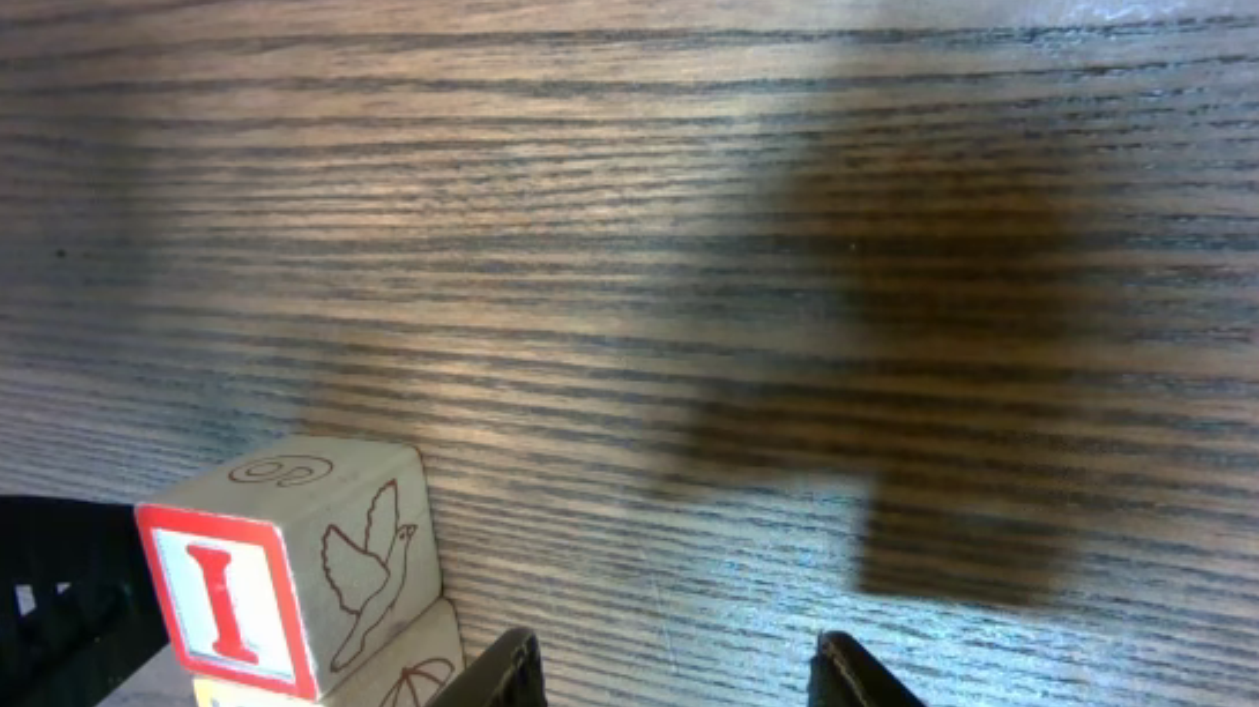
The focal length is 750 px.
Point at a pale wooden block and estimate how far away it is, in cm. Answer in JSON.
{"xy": [292, 553], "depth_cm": 10.4}
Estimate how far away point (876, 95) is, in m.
0.088
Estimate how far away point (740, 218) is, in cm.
9.8
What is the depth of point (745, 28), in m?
0.091
